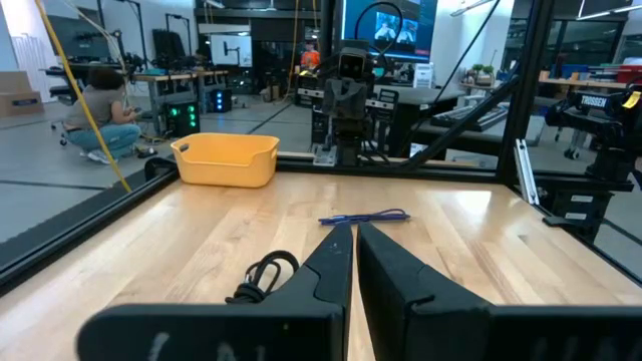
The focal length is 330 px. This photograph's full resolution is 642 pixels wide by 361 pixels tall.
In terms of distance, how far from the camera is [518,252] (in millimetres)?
460

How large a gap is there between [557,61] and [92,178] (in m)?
5.928

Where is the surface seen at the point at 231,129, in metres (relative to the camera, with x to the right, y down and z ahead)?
(-1.384, -0.805, 4.864)

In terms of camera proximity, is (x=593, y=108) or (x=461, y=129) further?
(x=593, y=108)

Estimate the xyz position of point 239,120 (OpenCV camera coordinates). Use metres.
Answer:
(-1.392, -1.035, 5.357)

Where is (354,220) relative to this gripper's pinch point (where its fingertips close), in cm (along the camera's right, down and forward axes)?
(4.0, 4.0, 41.4)

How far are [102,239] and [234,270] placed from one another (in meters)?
0.208

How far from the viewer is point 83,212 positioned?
7.655 ft

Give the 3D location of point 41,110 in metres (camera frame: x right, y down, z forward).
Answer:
(-4.593, -1.186, 5.232)

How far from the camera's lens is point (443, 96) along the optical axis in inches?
47.85

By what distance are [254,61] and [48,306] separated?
5875mm

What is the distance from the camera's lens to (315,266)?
73 millimetres

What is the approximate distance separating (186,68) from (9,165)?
2809mm

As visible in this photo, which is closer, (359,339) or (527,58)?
(359,339)

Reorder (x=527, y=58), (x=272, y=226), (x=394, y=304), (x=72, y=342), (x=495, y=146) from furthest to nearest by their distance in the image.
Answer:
(x=495, y=146), (x=527, y=58), (x=272, y=226), (x=72, y=342), (x=394, y=304)

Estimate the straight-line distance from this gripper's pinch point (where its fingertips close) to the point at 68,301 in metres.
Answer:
0.368

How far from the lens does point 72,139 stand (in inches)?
127.95

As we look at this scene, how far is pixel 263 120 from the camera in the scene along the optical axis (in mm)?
5455

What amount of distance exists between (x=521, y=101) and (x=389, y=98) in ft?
1.020

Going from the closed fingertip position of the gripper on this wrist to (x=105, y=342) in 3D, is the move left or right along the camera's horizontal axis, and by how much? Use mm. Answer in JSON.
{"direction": "left", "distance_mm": 34}

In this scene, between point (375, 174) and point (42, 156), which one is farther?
point (42, 156)

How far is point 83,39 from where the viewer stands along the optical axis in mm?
3785

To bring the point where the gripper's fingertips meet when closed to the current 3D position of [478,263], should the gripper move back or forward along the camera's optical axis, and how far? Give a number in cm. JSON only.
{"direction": "forward", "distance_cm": 32.1}

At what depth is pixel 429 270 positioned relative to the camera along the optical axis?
71 mm

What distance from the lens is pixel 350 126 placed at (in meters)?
0.725

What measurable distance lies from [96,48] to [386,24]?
13.778ft

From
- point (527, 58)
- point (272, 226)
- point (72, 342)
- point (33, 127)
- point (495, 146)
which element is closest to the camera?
point (72, 342)
